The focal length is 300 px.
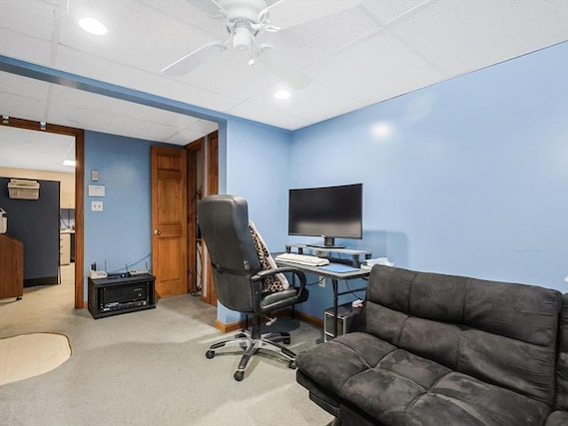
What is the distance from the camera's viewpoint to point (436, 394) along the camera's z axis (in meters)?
1.40

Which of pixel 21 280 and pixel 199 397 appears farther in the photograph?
pixel 21 280

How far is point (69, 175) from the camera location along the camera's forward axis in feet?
24.9

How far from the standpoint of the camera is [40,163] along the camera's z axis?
611 cm

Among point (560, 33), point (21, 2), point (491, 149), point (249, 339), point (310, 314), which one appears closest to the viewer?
point (21, 2)

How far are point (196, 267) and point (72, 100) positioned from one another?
2.83 m

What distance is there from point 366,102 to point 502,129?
114 centimetres

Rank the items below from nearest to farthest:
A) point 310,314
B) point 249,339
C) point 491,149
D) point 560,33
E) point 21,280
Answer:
point 560,33
point 491,149
point 249,339
point 310,314
point 21,280

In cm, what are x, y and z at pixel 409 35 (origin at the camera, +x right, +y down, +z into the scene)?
(76, -108, 184)

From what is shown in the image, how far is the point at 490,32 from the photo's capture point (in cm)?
182

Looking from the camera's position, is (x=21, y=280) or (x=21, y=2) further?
(x=21, y=280)

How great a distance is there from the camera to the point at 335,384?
4.97 ft

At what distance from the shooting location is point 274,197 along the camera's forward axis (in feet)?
11.7

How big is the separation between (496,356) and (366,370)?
0.65 m

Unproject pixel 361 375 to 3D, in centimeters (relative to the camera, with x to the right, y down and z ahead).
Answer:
(40, 84, 155)

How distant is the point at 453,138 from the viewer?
239 cm

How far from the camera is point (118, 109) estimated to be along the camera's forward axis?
3.03 m

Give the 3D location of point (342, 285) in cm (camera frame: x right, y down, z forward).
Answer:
(60, 75, 309)

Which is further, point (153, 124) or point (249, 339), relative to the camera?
point (153, 124)

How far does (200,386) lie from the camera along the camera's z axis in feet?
6.86

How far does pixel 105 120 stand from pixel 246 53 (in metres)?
2.29

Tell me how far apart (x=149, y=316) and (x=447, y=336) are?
316 centimetres

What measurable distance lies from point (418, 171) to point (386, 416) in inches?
76.2
